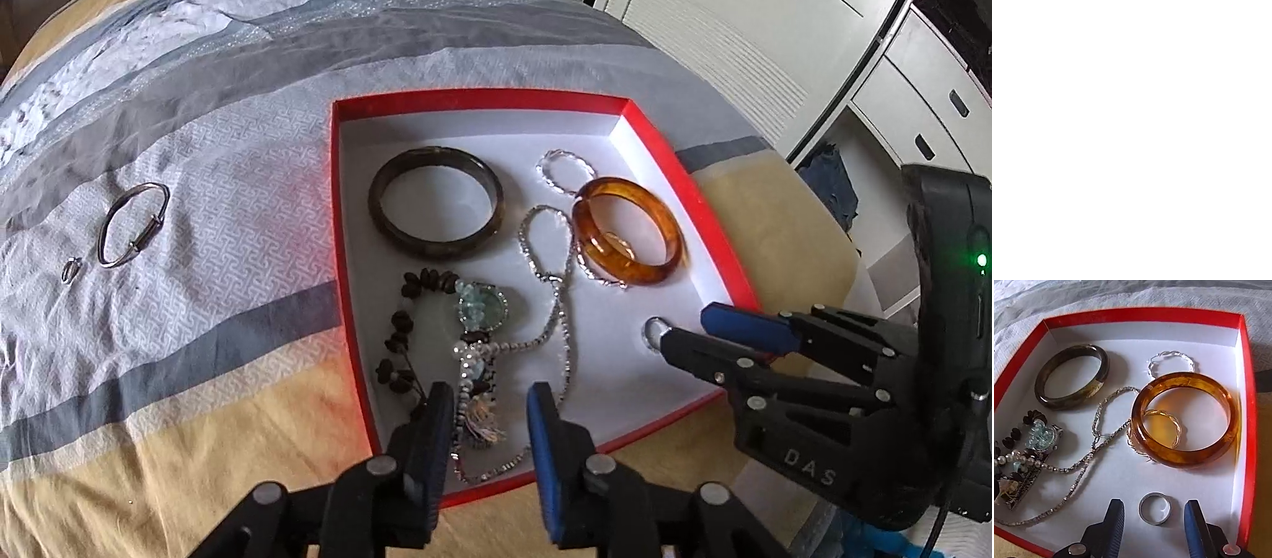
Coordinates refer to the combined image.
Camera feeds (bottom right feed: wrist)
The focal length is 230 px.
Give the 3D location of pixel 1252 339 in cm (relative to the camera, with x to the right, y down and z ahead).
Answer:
(11.4, -8.2, 19.4)

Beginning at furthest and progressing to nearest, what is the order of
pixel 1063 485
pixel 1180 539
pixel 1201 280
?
pixel 1201 280
pixel 1063 485
pixel 1180 539

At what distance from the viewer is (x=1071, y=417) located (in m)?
0.186

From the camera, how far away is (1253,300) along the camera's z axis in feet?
0.794

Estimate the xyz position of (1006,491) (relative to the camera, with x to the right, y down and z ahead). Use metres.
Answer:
(-0.097, 0.051, 0.148)

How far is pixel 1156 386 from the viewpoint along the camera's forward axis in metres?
0.169

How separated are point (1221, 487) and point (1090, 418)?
0.111m

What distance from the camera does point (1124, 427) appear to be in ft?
0.558

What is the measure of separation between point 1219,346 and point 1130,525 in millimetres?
171

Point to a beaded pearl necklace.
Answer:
[1001,460]

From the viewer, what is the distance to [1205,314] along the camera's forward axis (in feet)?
0.590

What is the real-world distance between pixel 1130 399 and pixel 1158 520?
96 millimetres

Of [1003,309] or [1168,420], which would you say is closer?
[1168,420]

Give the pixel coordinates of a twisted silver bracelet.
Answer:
(1171, 362)

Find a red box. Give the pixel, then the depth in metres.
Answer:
(1249, 403), 0.125 metres

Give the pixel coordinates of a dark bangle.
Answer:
[1072, 382]

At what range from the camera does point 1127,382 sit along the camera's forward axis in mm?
194

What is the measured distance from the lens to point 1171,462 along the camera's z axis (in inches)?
5.43

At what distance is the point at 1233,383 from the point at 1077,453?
133mm

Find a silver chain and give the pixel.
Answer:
(1089,455)

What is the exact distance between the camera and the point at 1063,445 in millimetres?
173

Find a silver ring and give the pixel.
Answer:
(1155,508)

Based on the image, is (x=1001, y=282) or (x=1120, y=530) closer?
(x=1120, y=530)
